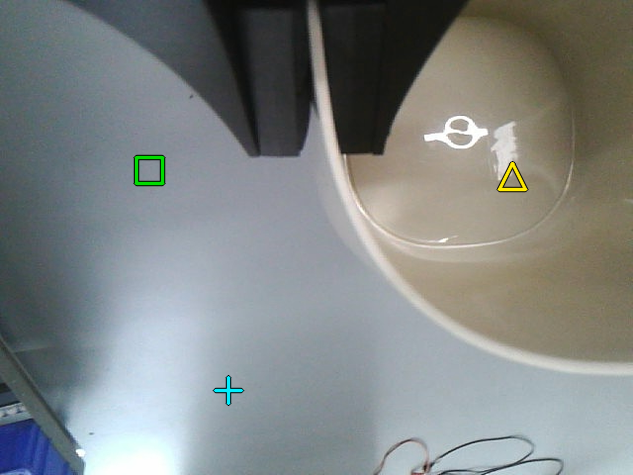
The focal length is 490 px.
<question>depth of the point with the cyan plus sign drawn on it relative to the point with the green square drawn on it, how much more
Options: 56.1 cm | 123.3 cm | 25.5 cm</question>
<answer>56.1 cm</answer>
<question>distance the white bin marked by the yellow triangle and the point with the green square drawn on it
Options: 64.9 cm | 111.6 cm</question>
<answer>111.6 cm</answer>
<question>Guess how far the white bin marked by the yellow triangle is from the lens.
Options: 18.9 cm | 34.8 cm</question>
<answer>18.9 cm</answer>
